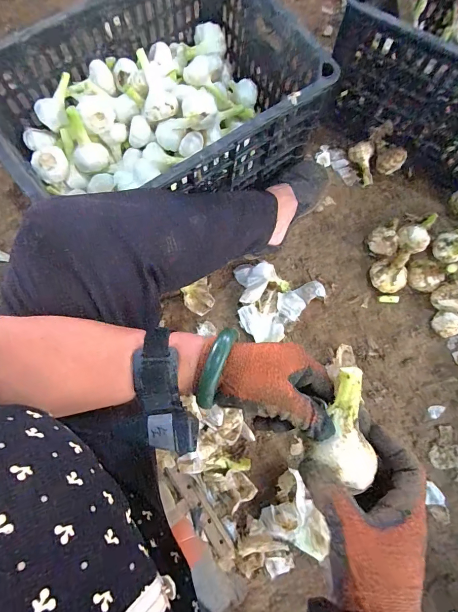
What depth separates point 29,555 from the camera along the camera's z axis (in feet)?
0.484

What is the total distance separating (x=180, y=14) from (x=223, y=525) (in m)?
0.832

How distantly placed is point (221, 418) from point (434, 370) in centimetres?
37.6

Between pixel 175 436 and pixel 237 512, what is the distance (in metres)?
0.352

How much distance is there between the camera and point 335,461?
0.256 meters

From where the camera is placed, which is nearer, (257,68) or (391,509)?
(391,509)

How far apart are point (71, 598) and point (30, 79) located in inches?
24.28

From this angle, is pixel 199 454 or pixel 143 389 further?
pixel 199 454

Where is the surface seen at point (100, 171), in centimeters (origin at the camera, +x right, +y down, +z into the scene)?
(-20.8, -21.7, 54.3)

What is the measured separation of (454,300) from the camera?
55.4cm

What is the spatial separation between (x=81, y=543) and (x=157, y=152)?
20.72 inches

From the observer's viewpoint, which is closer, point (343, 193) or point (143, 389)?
point (143, 389)

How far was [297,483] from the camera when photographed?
0.532m

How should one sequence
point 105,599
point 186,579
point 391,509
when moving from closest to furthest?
point 105,599 → point 391,509 → point 186,579

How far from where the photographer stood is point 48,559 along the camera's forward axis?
0.500 ft

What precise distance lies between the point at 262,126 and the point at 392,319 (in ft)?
1.294

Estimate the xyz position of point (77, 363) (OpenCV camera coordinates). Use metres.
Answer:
(-0.119, 0.045, 0.263)

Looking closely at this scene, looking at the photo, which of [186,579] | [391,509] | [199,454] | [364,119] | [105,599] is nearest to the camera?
[105,599]

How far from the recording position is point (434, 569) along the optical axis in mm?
530

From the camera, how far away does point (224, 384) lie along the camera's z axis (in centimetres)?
27.2

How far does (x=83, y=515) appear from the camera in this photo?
0.177 m

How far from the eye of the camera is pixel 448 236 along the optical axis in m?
0.585

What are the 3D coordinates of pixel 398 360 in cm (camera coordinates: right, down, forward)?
(29.9, 9.5, 59.0)
